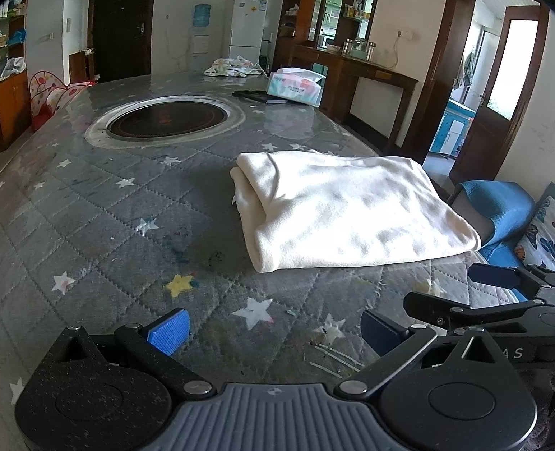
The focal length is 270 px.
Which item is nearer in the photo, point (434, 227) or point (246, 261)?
point (246, 261)

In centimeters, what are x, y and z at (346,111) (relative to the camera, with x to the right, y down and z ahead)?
(73.4, -122.8, 260.0)

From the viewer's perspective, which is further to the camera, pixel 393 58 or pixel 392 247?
pixel 393 58

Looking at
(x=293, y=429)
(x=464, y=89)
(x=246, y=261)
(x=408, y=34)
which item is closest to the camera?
(x=293, y=429)

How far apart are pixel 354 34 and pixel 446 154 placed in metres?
1.75

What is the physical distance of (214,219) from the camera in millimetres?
246

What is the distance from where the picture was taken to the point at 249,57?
3.44m

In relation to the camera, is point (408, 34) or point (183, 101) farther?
point (408, 34)

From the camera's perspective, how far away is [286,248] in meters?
0.20

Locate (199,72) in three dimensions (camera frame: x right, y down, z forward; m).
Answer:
(-0.286, -0.575, 0.849)

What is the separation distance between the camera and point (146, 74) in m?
3.39

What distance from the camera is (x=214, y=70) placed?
0.82 m

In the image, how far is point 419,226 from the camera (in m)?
0.27

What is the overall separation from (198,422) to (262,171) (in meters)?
0.24

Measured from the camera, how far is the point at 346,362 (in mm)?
158

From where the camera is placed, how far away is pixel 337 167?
12.25 inches

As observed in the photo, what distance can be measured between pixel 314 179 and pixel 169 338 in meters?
0.23

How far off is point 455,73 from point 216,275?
2436 mm

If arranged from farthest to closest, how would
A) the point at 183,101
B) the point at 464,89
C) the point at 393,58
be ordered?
the point at 464,89, the point at 393,58, the point at 183,101

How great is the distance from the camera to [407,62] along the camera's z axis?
5.729 feet

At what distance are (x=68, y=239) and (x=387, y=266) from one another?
1.008 ft

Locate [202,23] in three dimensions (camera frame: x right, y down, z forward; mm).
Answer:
(-1139, -3145, 3118)

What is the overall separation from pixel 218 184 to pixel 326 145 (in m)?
0.22
